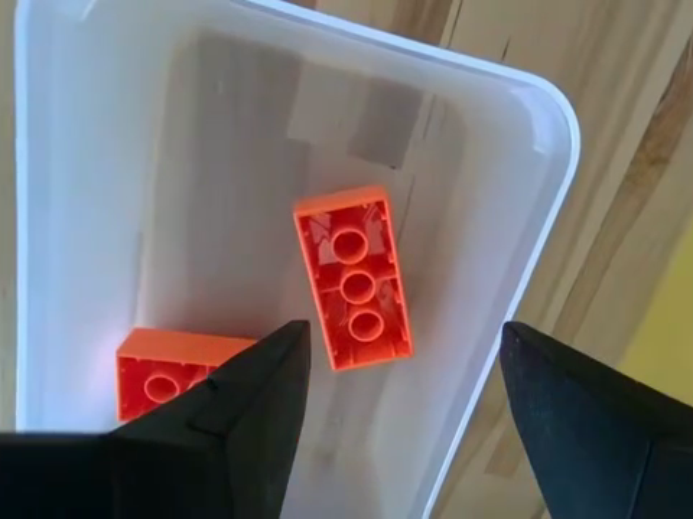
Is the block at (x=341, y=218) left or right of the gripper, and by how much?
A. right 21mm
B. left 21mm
B
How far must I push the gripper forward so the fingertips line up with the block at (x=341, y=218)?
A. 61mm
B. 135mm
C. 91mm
A
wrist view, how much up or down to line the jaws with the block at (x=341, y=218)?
Up 15mm
